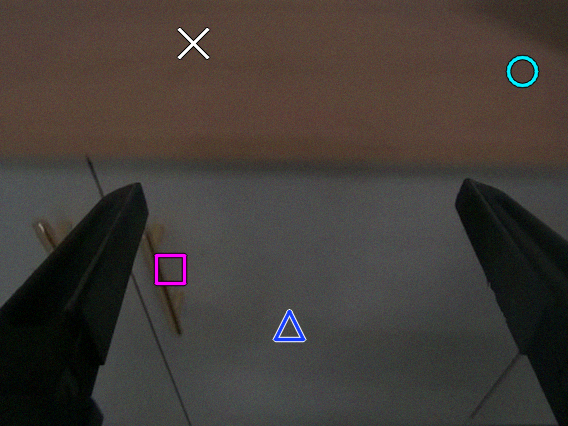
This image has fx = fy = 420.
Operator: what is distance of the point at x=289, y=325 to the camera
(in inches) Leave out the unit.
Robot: 17.7
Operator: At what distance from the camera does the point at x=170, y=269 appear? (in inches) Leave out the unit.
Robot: 15.0
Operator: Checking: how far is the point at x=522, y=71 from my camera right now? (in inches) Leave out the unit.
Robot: 13.7
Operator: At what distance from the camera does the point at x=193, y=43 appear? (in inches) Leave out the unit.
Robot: 15.4
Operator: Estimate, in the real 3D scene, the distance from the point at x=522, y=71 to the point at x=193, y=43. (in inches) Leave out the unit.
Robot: 11.3
